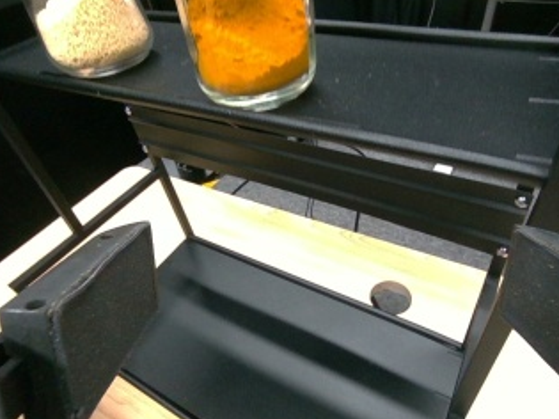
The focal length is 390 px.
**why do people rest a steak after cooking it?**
so it keeps more of its juices when cut

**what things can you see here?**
two glass jars, a black two-tier rack, a wooden table, gripper fingers, some cables

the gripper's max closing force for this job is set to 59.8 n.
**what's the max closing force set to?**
59.8 n

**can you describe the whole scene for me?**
a black two-tier rack stands on a light wooden table, with two glass jars on its top shelf, one holding bright orange powder and the other something pale and grainy. the lower shelf is bare, and there's a round hole in the table behind it. dark gripper fingers show at the left and right edges.

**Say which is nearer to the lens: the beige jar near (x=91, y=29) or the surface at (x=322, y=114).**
the surface at (x=322, y=114)

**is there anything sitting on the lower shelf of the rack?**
no, it's empty

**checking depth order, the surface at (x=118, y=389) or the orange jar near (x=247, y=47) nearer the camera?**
the orange jar near (x=247, y=47)

